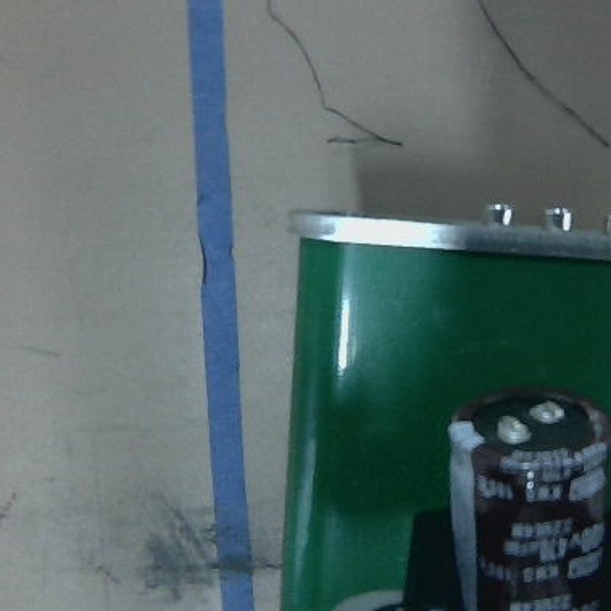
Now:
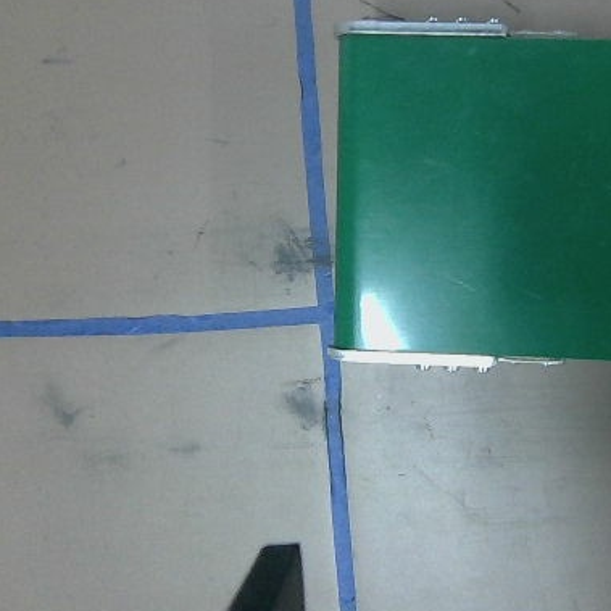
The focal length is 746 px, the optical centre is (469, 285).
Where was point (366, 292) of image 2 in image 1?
out of view
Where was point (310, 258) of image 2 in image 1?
[213, 561]
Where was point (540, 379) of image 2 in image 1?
out of view
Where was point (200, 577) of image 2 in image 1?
out of view
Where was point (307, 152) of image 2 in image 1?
[210, 375]
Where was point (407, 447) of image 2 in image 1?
out of view
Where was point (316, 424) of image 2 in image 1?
out of view
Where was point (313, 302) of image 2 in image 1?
out of view
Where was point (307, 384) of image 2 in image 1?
out of view
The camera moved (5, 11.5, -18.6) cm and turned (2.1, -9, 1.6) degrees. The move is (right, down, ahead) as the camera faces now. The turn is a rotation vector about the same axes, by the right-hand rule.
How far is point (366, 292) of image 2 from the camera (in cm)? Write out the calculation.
In image 1: out of view, so can't triangulate
Estimated depth ≈ 36.0 cm
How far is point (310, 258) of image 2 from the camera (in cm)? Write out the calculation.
In image 1: (213, 561)
Lens distortion: small
Corrected for the turn = (213, 561) rotated by (-2.1, 9, -1.6) degrees = (343, 586)
Disparity in y = 586 − 258 = 328 px
Pixels from centre = 586 − 285 = 301 px
Depth = (focal length × move down − pixels from centre × move ahead) ÷ disparity = (746 × 11.5 − 301 × (-18.6)) ÷ 328 = (8579 − (-5598.6)) ÷ 328 = 14177.6 ÷ 328 = 43.2 cm
